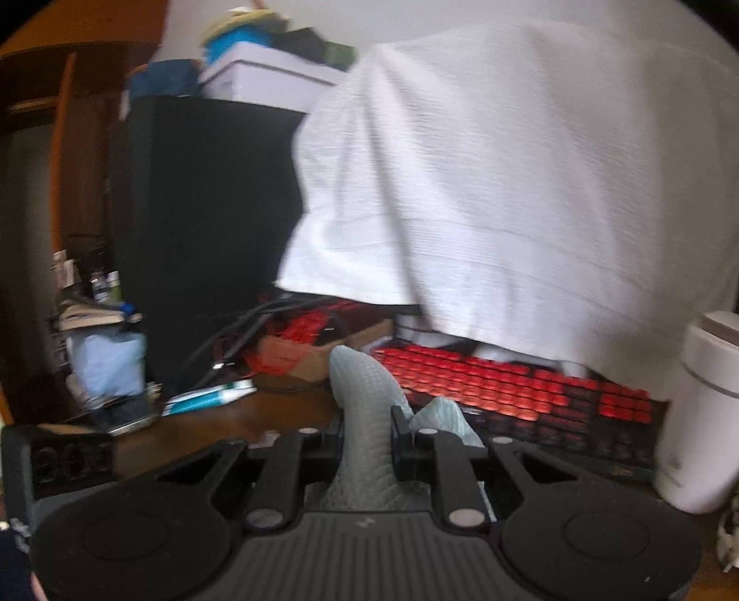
[request] Could you tell me how far apart the red-lit keyboard @ (x=508, y=393) and the surface at (x=231, y=383) really are, in cm? A rough figure will do. Leave out the unit.
[reply] 32
[request] How far is the surface at (x=227, y=306) to the surface at (x=284, y=200), in cm? A rough figure will do. Leave out the unit.
[reply] 18
[request] Work out how far the red-lit keyboard @ (x=508, y=393) is from the camera's viewpoint. In cm, please. A rough figure will do. Leave out the unit.
[reply] 32
[request] how far away is the surface at (x=506, y=109) from the camera in this shot
In cm, please. A rough figure will do. Leave out the unit.
[reply] 30
[request] Is the surface at (x=590, y=384) nearer the camera than the surface at (x=227, y=306) is?
[reply] Yes.
